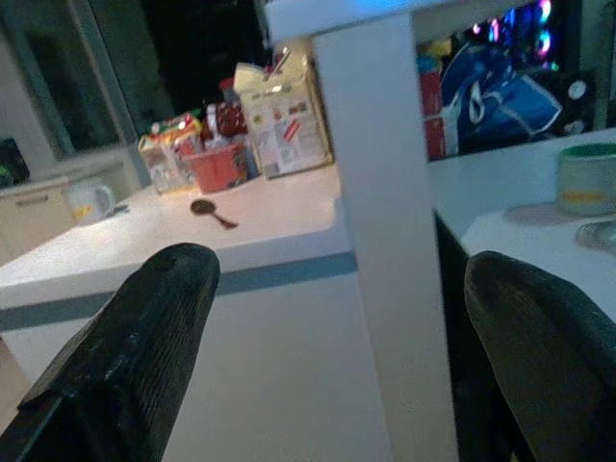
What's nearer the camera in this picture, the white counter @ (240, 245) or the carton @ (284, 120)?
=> The white counter.
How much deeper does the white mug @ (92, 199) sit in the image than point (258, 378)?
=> Roughly 217 millimeters.
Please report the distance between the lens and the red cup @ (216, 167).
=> Roughly 757 millimeters.
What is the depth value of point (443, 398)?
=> Roughly 529 millimeters.
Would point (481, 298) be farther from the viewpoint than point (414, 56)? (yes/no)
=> No.
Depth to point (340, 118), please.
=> Roughly 396 millimeters.
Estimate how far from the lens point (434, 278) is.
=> Roughly 457 millimeters.
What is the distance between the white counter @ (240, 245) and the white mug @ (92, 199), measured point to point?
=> Roughly 471 millimeters.
